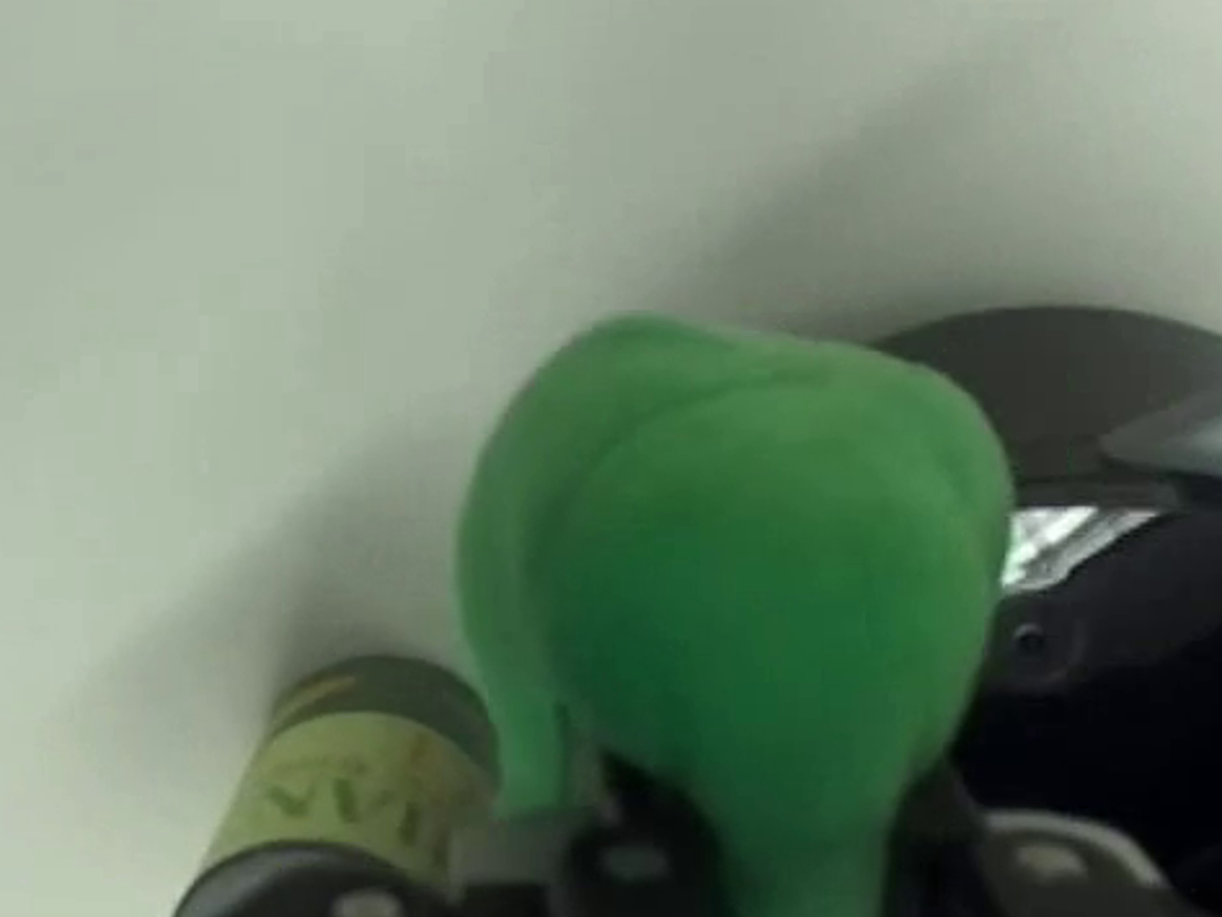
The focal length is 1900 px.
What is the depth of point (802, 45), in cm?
26.4
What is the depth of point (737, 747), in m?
0.149
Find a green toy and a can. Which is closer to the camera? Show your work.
Green toy: at (737, 494), depth ≈ 15.2 cm
Can: at (370, 786), depth ≈ 27.3 cm
Compare the depths: 15.2 < 27.3
Closer to the camera: green toy
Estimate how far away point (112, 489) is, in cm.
30.9
